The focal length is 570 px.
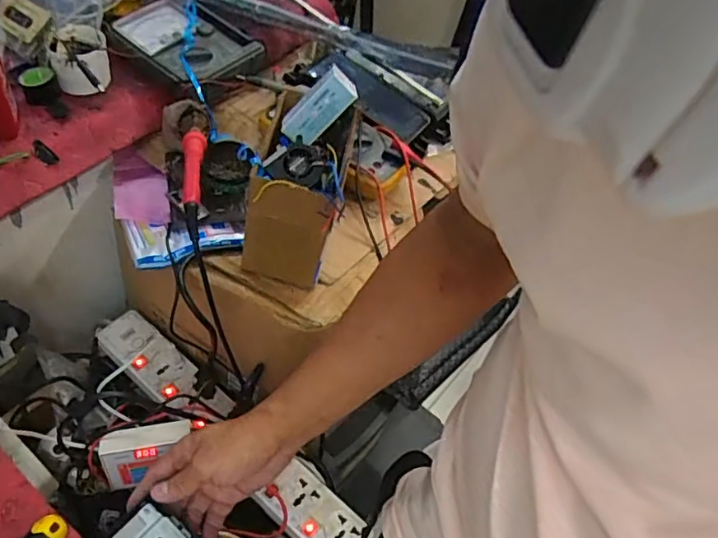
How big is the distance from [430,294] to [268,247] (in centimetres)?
17.5

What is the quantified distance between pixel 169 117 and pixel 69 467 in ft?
1.35

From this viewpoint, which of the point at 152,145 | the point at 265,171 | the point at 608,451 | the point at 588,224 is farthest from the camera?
the point at 152,145

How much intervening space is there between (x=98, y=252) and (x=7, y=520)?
386mm

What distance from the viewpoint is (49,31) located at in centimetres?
59.9

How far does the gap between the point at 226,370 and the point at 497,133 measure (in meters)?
0.48

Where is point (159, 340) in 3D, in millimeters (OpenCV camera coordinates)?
(-248, 89, 672)

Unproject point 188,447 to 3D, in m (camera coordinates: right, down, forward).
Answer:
(-0.143, 0.150, 0.454)

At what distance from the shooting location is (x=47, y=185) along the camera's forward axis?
567 mm

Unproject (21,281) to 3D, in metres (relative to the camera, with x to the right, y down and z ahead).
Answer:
(-0.412, 0.014, 0.635)

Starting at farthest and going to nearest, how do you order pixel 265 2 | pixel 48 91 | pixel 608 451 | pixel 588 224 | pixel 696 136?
pixel 265 2 > pixel 48 91 > pixel 608 451 > pixel 588 224 > pixel 696 136

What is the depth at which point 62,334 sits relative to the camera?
29.32 inches

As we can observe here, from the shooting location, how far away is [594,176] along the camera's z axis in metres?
0.23

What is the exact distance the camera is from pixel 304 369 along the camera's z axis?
1.498ft

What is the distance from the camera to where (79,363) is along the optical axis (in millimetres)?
641

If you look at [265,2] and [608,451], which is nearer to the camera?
[608,451]

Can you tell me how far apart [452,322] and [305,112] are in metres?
0.23

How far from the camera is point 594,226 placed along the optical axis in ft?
0.75

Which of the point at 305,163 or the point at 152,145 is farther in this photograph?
the point at 152,145

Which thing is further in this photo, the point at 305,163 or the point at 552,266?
the point at 305,163

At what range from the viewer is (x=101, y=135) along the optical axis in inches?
24.33

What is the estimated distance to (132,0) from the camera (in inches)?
27.50

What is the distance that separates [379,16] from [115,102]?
1.70 metres
